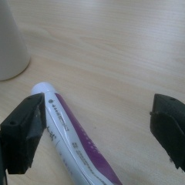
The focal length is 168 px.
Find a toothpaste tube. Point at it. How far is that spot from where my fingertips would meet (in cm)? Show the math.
Where the fingertips would meet: at (96, 105), depth ≈ 11.2 cm
Toothpaste tube: at (74, 135), depth ≈ 13.6 cm
Ahead = object depth - fingertip depth = 13.6 - 11.2 = 2.4 cm
Right of the fingertips ≈ -1.6 cm
Down from the fingertips ≈ 2.6 cm
Distance = sqrt(ahead^2 + right^2 + down^2) = sqrt(2.4^2 + (-1.6)^2 + 2.6^2) = 3.9 cm
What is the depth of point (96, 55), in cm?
24.4
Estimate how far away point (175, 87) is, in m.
0.190
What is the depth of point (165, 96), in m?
0.091
